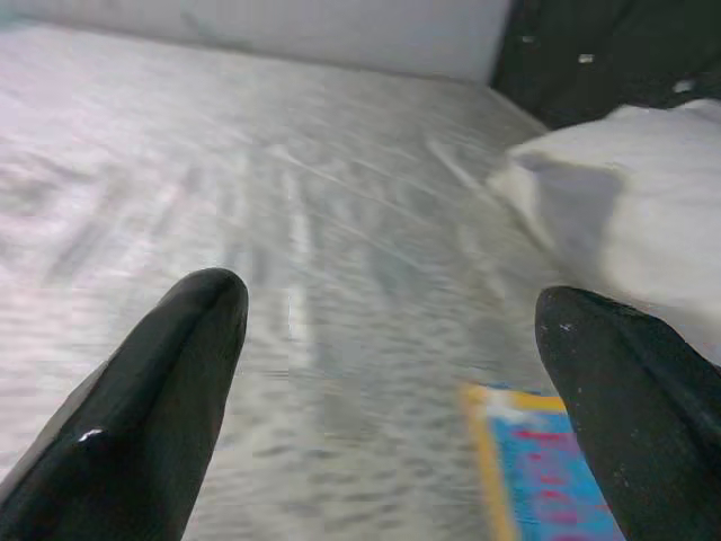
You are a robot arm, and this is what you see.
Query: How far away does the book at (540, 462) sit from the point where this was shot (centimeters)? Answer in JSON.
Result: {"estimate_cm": 30.7}
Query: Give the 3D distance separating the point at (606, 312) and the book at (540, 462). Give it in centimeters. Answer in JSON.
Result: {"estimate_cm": 26.8}
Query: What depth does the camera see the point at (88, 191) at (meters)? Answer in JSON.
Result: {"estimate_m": 0.502}
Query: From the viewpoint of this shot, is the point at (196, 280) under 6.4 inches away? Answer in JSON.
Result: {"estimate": true}
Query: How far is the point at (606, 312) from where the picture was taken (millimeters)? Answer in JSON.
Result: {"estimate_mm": 81}
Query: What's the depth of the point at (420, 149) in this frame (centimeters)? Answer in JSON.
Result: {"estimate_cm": 80.7}
